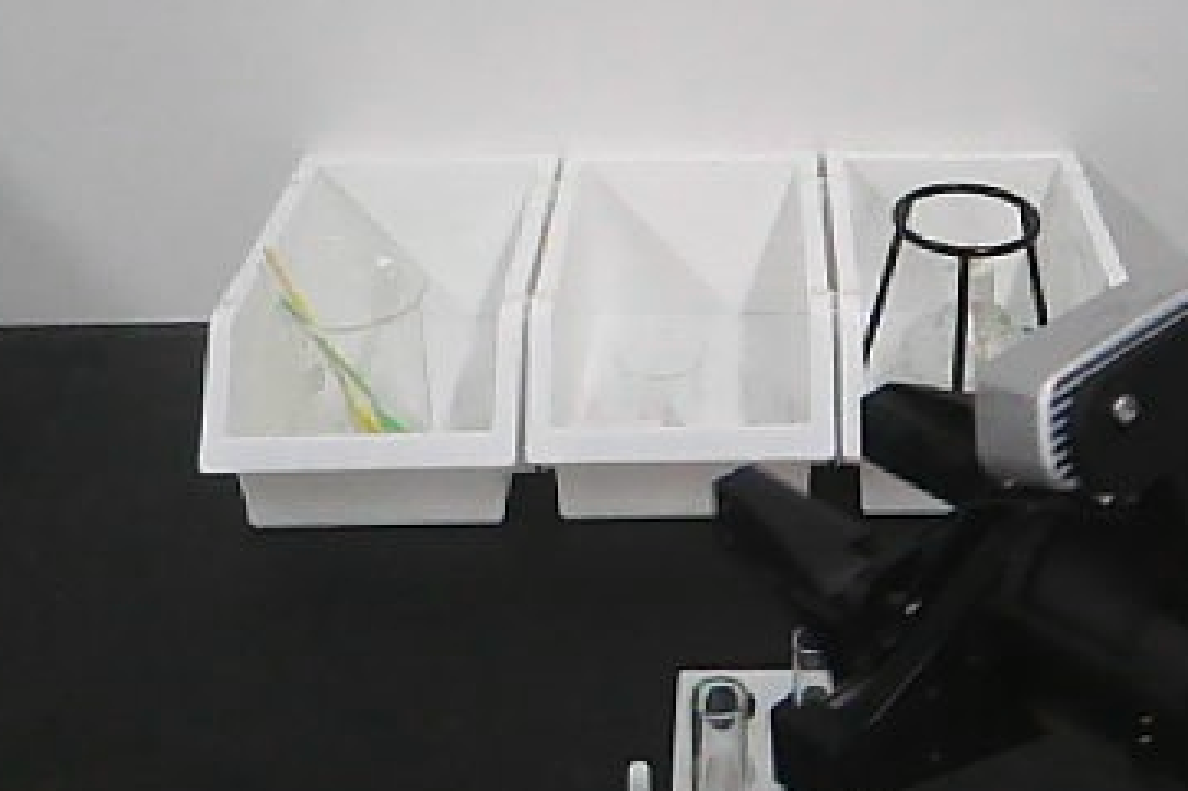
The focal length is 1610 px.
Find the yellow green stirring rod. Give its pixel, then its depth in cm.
(372, 415), 90.1 cm
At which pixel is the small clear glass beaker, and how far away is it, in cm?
(657, 398), 92.2 cm
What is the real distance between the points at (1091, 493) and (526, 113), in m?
0.697
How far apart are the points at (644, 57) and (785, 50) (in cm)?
8.4
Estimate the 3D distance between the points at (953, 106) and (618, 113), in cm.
20.3
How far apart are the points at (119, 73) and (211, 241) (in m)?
0.118
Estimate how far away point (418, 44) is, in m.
0.949
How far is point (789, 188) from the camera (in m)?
0.985
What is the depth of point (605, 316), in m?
1.016
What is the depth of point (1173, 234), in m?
1.018
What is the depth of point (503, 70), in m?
0.961
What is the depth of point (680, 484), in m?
0.829
